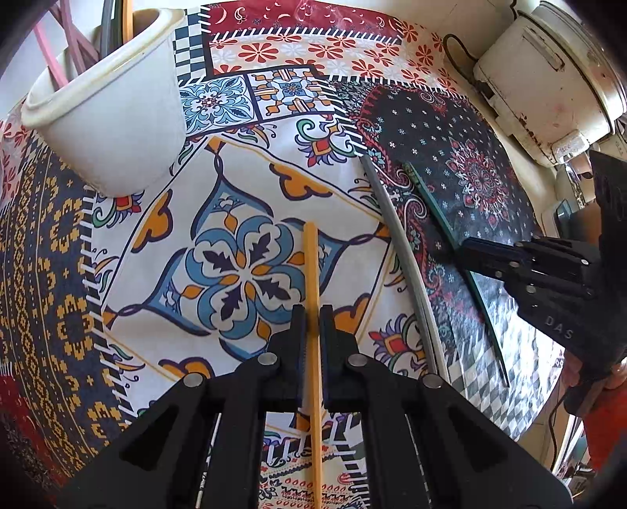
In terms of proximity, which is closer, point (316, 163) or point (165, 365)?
point (165, 365)

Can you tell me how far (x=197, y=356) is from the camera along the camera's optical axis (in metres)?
0.108

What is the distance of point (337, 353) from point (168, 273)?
9.7cm

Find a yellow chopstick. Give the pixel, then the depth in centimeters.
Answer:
(312, 266), 13.0 centimeters

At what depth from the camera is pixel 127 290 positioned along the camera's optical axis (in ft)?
0.346

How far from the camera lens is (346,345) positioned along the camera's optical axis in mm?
90

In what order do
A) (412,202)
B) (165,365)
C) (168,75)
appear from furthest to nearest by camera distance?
(412,202) > (165,365) > (168,75)

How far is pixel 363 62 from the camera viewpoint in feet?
0.660

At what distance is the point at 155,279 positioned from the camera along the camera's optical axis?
0.112 metres

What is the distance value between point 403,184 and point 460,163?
0.301 ft

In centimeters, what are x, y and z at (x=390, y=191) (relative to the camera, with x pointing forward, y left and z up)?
(16.2, -5.4, 4.3)

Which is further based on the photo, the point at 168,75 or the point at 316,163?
the point at 316,163

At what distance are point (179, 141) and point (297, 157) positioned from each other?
0.260 ft

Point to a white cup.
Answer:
(110,121)

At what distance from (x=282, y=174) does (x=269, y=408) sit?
0.127 m

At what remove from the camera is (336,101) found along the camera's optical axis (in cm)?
17.2

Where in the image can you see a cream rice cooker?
(548, 74)

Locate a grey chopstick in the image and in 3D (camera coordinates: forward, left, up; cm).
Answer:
(396, 238), at (15.0, -5.3, 0.9)

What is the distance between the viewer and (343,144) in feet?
0.527

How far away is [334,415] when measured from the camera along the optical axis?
0.117 metres

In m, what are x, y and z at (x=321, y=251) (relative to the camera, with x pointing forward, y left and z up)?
(0.139, -0.004, 0.001)
